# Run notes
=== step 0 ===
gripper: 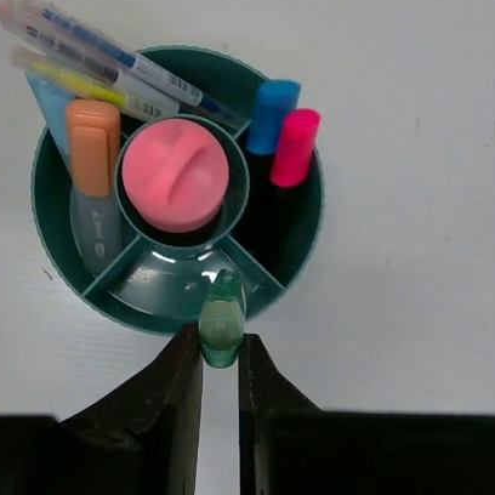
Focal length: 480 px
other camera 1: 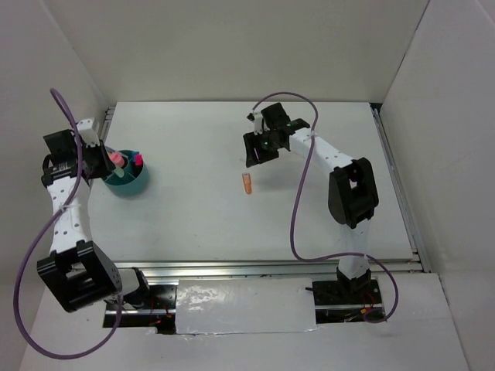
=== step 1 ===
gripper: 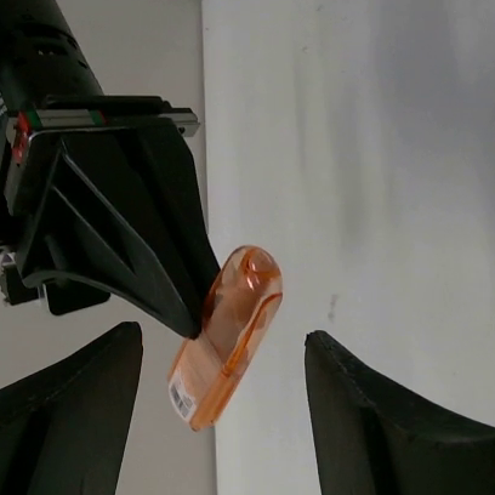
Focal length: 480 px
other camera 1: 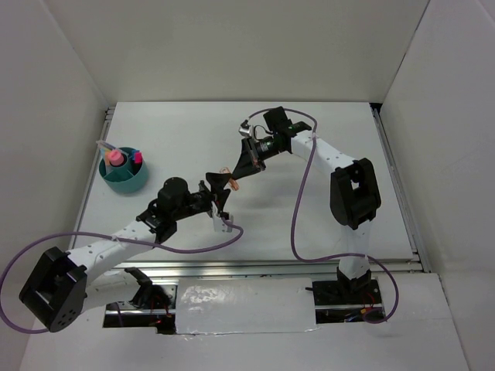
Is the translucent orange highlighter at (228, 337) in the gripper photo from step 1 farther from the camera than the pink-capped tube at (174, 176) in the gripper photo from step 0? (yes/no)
No
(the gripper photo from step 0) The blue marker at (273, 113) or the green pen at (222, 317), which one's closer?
green pen
